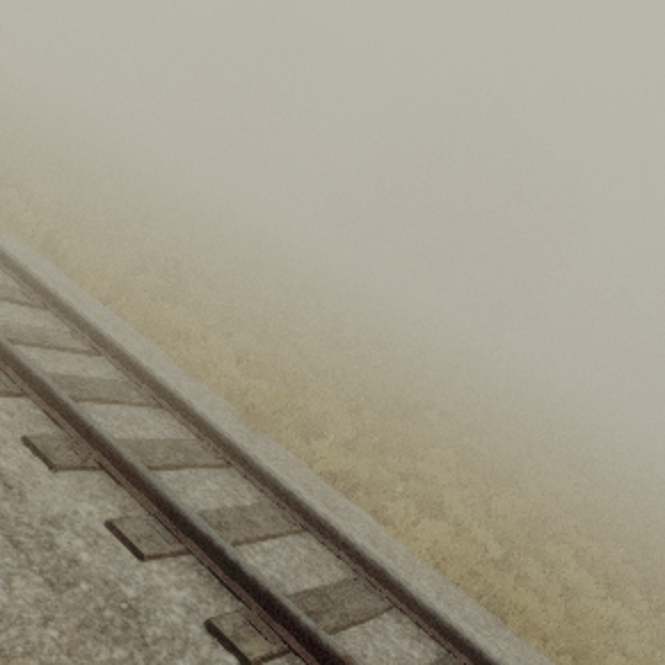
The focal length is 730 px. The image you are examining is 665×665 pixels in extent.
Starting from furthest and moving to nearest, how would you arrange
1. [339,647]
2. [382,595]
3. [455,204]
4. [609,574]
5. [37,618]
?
[455,204], [609,574], [382,595], [339,647], [37,618]

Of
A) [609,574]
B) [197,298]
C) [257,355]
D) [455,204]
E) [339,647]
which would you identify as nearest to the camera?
[339,647]

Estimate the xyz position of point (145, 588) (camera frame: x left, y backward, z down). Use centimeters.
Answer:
(115, -502, 165)

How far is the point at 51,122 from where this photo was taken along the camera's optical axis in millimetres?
31936

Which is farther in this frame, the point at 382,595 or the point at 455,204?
the point at 455,204

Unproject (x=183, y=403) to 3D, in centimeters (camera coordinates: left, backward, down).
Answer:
(144, -787, 72)

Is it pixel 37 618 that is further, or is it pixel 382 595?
pixel 382 595

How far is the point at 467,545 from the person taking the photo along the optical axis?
8369mm

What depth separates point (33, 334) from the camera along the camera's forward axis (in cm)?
808

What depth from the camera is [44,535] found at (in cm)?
518

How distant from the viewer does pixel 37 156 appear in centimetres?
2186

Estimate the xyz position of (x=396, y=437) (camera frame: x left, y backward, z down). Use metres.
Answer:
(-1.29, -13.66, 1.95)

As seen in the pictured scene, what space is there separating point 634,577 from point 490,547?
389 cm

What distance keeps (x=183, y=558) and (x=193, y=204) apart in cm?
2868

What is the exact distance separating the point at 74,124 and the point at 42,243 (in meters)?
28.4

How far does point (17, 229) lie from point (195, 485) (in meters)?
8.11

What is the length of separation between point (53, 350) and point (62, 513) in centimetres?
305

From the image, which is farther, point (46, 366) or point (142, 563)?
point (46, 366)

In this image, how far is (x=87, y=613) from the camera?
186 inches

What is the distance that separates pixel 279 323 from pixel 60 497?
39.1ft
